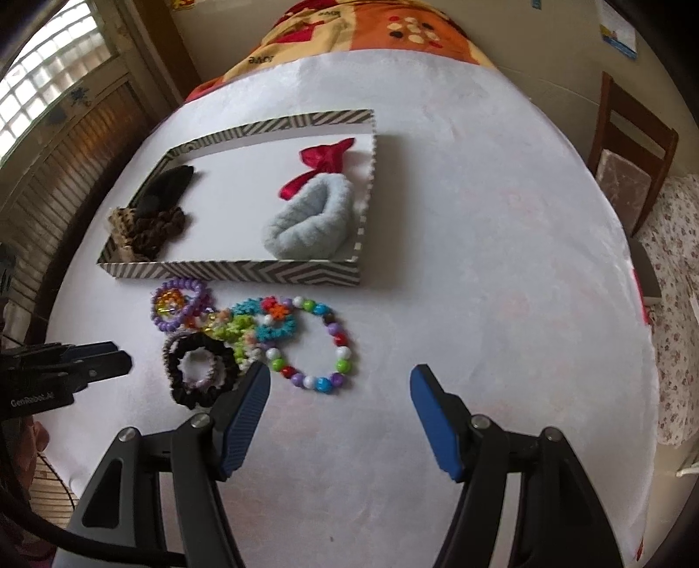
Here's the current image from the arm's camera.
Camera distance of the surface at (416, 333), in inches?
About 7.1 in.
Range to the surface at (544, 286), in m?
Close to 0.176 m.
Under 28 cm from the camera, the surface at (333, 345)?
yep
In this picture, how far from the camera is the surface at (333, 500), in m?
It's roughly 0.140 m from the lens.
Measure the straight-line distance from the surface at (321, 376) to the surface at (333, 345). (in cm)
roughly 2.3 cm
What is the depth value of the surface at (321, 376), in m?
The camera is 0.176 m from the surface at (321, 376).
